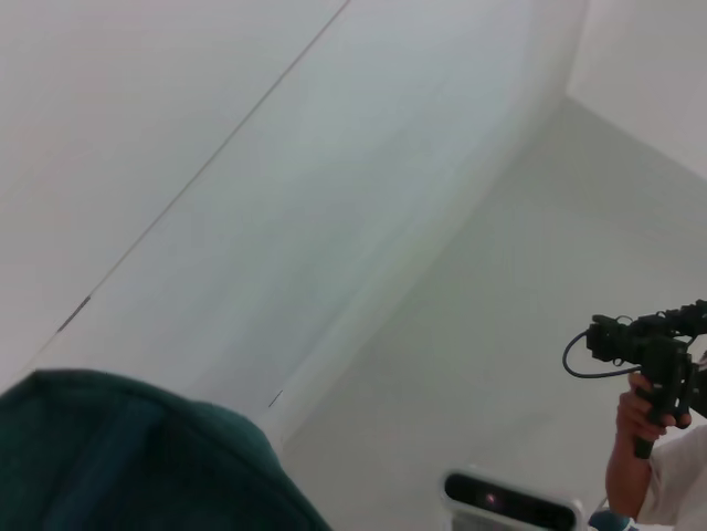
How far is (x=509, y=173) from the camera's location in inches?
73.45

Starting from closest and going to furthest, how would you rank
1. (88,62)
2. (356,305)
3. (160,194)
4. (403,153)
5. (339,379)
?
(88,62) < (160,194) < (403,153) < (356,305) < (339,379)

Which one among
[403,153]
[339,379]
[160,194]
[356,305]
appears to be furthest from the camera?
[339,379]

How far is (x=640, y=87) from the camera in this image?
1.805 meters

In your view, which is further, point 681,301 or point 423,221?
point 681,301

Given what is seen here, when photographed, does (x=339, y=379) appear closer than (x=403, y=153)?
No

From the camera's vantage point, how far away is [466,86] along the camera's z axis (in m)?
1.175

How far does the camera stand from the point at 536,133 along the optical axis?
188.6 cm

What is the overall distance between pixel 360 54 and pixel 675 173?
1359mm

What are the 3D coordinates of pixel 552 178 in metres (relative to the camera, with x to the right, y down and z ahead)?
(0.565, -0.247, 1.855)

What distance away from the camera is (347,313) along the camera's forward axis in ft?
4.693

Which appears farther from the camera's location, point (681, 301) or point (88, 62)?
point (681, 301)

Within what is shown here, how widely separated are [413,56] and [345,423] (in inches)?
41.08

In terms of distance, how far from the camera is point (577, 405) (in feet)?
5.529

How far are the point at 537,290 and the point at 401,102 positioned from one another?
93.8 cm

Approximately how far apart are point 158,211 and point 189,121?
0.100 meters

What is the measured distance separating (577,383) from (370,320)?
549mm

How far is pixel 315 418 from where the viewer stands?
5.635ft

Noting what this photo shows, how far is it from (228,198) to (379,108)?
0.960 feet

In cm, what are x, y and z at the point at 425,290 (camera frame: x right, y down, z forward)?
(21.0, 5.8, 178.8)

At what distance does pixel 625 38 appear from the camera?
1747 mm

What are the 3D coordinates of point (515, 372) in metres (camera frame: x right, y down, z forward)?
(0.428, 0.263, 1.714)

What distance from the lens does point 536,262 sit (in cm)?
179.0
